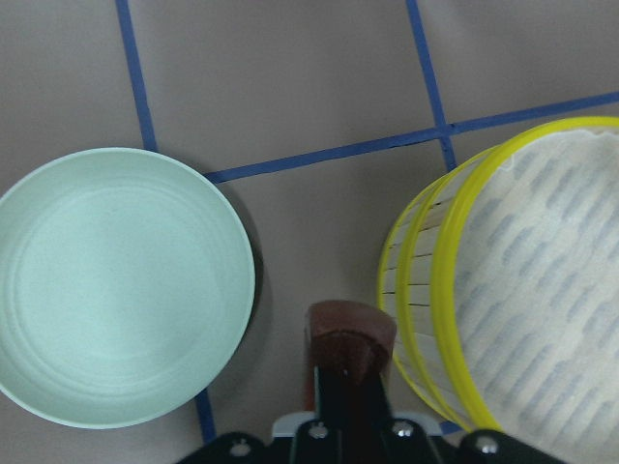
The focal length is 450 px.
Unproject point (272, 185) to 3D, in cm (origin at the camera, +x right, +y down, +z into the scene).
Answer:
(-3.4, -3.8, 36.7)

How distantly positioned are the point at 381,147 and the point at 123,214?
0.22m

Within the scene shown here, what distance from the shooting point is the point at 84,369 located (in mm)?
328

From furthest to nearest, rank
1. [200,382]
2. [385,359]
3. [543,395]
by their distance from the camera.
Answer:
[200,382], [543,395], [385,359]

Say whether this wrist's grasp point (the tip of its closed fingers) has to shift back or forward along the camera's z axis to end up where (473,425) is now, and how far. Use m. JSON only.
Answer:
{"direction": "forward", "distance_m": 0.095}

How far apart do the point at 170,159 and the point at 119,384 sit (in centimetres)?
17.0

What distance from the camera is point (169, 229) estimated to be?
35.0cm

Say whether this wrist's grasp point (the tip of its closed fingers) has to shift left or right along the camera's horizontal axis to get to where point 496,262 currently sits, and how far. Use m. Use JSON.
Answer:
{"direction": "right", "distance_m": 0.106}

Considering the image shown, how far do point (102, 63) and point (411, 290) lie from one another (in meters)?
0.30

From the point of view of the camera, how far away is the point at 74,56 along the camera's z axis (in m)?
0.36

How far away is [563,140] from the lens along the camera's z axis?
0.29 meters

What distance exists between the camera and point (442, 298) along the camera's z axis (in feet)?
0.82

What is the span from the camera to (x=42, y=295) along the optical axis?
33.2cm

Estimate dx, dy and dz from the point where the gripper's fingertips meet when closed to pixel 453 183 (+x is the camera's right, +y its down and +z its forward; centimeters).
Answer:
(7.9, -9.0, 13.1)

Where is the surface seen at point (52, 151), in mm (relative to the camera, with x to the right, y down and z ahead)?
(-205, -63, 350)

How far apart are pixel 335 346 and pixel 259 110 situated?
264 mm

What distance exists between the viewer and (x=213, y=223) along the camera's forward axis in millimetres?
349

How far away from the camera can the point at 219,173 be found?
0.36m

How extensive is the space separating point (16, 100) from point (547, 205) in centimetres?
40.3

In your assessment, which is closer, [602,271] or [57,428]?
[602,271]

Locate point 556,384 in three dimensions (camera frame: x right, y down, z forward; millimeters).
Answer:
(154, 97, 283)

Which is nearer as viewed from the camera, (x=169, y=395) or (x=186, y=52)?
(x=169, y=395)

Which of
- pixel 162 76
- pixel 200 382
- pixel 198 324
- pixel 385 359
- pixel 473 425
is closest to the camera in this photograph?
pixel 385 359

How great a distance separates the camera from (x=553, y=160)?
0.957ft

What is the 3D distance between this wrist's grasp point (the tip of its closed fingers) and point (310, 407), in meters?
0.01

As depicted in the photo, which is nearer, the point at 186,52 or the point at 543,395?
the point at 543,395

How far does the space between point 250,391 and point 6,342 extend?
17.8 cm
